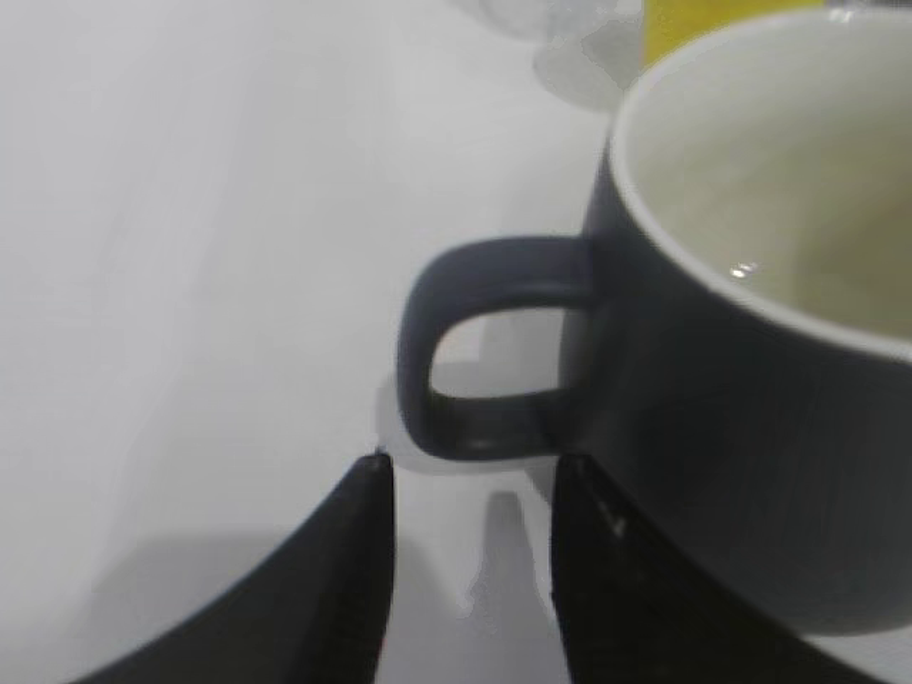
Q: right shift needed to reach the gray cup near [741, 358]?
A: yes
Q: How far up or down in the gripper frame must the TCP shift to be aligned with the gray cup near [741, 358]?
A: up 41 millimetres
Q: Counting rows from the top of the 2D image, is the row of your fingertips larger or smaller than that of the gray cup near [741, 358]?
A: larger
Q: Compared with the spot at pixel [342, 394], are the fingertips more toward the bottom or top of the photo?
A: bottom
